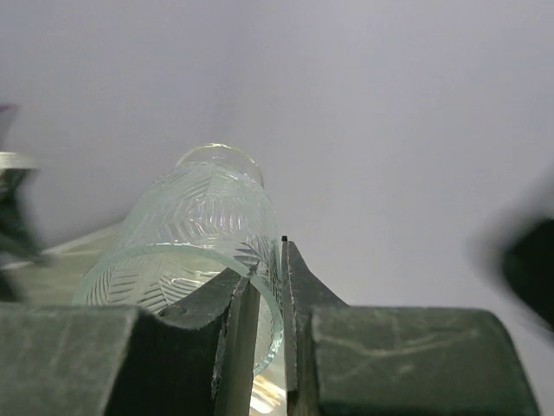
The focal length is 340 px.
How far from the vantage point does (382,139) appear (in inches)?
21.46

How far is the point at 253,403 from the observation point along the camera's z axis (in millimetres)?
555

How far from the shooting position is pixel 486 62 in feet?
1.430

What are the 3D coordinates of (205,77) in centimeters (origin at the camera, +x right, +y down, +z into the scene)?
(-16.3, -26.9, 71.0)

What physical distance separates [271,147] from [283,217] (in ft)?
0.497

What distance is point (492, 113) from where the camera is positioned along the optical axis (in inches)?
17.61

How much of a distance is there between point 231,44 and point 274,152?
0.782ft

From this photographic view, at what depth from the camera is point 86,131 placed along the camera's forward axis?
0.588 meters

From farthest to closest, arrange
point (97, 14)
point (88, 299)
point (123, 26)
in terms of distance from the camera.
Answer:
point (123, 26) > point (97, 14) > point (88, 299)

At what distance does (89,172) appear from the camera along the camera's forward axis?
0.645 m

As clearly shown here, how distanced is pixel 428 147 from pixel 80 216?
66.5 cm

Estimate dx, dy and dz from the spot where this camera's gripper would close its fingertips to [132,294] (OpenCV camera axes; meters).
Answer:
(-0.056, 0.017, -0.012)

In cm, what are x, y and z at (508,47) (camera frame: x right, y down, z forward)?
(28.0, -19.7, 41.8)

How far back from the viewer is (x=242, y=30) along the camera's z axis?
0.666 meters

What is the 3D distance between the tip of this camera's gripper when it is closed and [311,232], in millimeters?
553

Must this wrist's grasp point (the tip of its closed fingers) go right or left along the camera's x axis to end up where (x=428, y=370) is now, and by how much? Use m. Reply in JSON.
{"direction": "right", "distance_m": 0.018}

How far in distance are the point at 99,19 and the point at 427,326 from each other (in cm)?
61.7

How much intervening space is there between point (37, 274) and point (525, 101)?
80.1 centimetres

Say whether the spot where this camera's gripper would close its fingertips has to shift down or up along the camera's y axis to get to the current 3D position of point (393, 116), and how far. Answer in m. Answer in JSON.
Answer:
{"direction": "up", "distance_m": 0.156}

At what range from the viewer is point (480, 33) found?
43.1 cm

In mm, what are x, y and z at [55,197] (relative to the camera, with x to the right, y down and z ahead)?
(-420, -17, 622)

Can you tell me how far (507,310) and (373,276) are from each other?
0.700 feet

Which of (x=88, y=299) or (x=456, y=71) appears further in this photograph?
(x=456, y=71)

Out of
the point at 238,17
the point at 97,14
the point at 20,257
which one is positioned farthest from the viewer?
the point at 238,17

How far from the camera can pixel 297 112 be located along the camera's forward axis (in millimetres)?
637

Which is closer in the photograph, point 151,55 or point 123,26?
point 123,26
